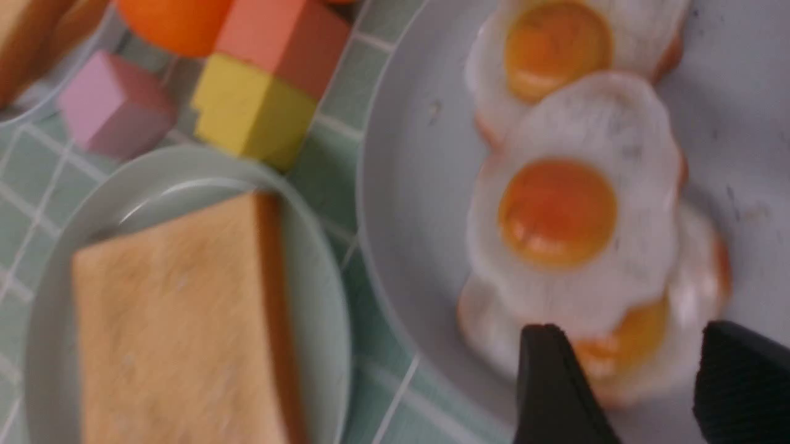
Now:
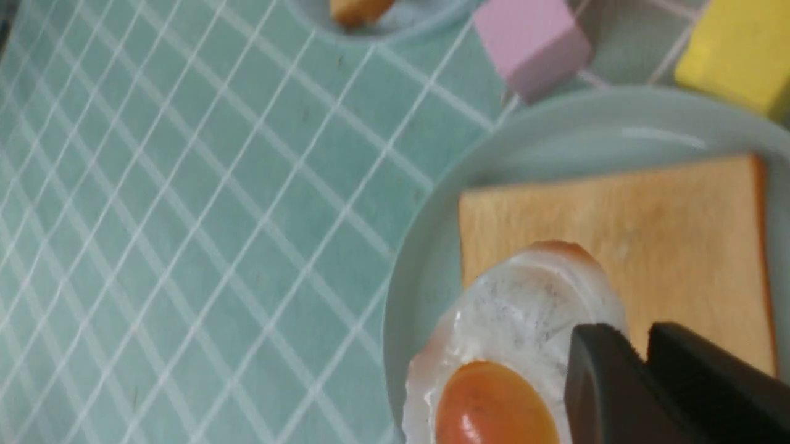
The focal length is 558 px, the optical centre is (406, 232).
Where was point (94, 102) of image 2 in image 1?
out of view
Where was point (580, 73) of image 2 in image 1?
[169, 132]
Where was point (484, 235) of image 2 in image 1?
[92, 286]
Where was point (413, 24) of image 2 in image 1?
[39, 102]
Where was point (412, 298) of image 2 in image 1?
[57, 353]
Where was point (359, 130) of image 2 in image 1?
[16, 203]
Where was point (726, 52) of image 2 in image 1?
[219, 113]
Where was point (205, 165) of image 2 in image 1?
out of view
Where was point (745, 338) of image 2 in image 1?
[259, 335]
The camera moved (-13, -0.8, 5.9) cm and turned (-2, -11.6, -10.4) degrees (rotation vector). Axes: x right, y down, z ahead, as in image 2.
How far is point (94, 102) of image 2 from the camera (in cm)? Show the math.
In image 1: out of view, so can't triangulate
Depth by eye ≈ 49.4 cm
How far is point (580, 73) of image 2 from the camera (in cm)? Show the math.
In image 1: (169, 132)
Lens distortion: small
Corrected for the turn = (169, 132) rotated by (2, 11.6, 10.4) degrees = (314, 89)
Disparity in x = 314 - 580 = -266 px
Pixels from centre = 314 - 406 = -92 px
Depth = (focal length × move right - pixels from centre × move ahead) / disparity = (558 × (-13) - (-92) × 5.9) / (-266) = (-7254 - (-542.8)) / (-266) = -6711.2 / (-266) = 25.2 cm
